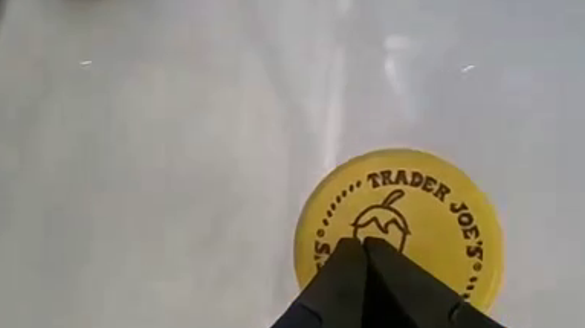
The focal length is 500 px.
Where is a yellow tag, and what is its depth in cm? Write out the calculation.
Position in the image: (397, 196)
Opposite edges: (303, 212), (501, 237)
Size in the image = sqrt((501 - 303)^2 + (237 - 212)^2) = 200 px
Physical size ≈ 4.2 cm
Distance from the camera = focal length * physical size / size in the image = 500 * 4.2 / 200 = 10.5 cm
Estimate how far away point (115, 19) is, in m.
0.272
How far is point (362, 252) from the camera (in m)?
0.097
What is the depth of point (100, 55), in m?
0.266
